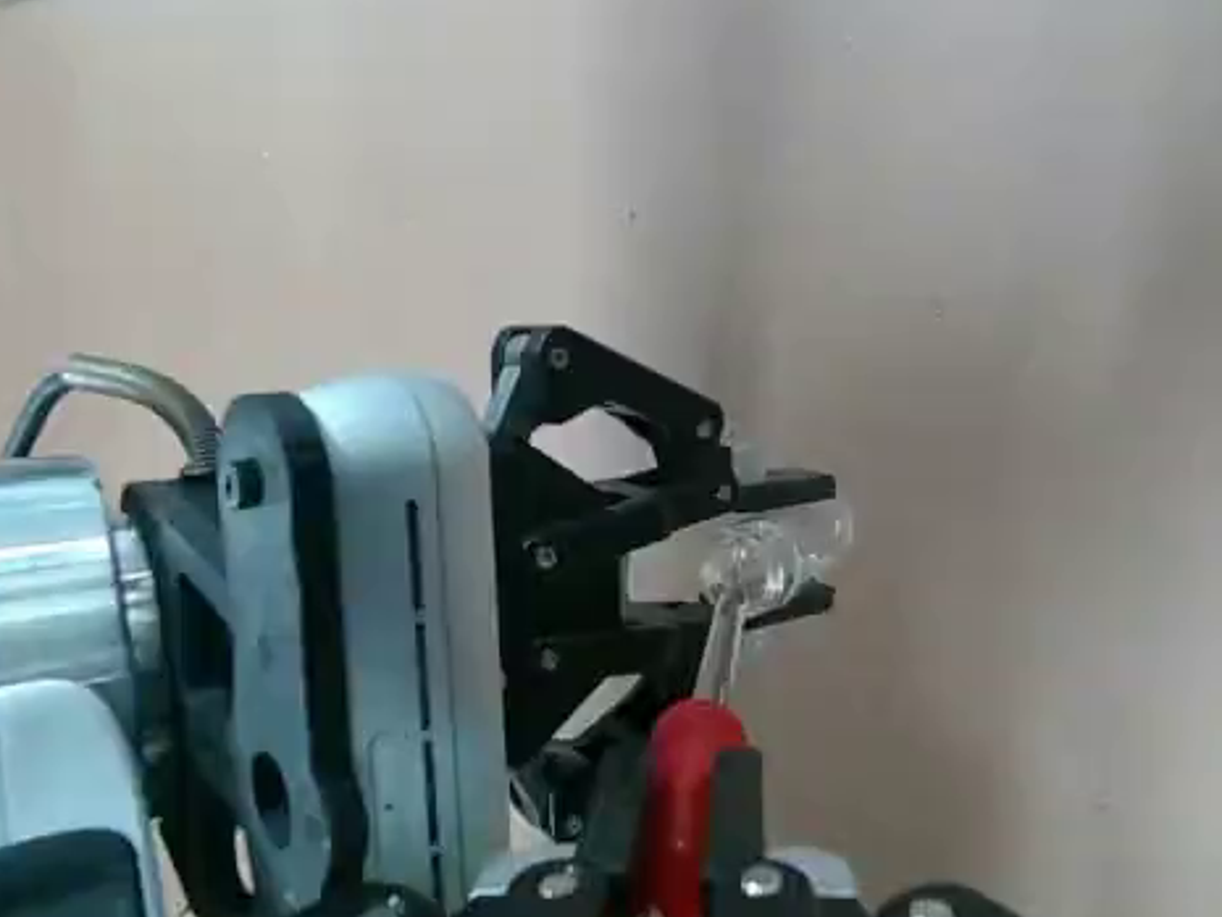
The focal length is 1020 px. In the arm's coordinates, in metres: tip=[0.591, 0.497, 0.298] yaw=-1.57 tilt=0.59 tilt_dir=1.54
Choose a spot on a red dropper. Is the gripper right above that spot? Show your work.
Red dropper: at (684, 800)
Going straight down, the gripper lands at: (1136, 515)
Gap right in the picture ≈ 0.008 m (measured parallel to the ground, though from here the point appears left of the landing spot)
Gap up in the picture ≈ 0.007 m (measured parallel to the ground, though from here the point appears below the landing spot)
Picture right, in the arm's axes = (cos(yaw), sin(yaw)) = (cos(-1.57), sin(-1.57)) = (0.001, -1.000)
Picture up, in the arm's axes = (-sin(yaw), cos(yaw)) = (1.000, 0.001)
Move = gap right * picture right + gap up * picture up = 0.008 * (0.001, -1.000) + 0.007 * (1.000, 0.001) = (0.007, -0.008) m
Target = tip + move = (0.591, 0.497) + (0.007, -0.008) = (0.598, 0.489) m
Length of the move = sqrt(0.007^2 + (-0.008)^2) = 0.011 m
Lined up (within 0.02 m)? 0.011 < 0.02, so yes
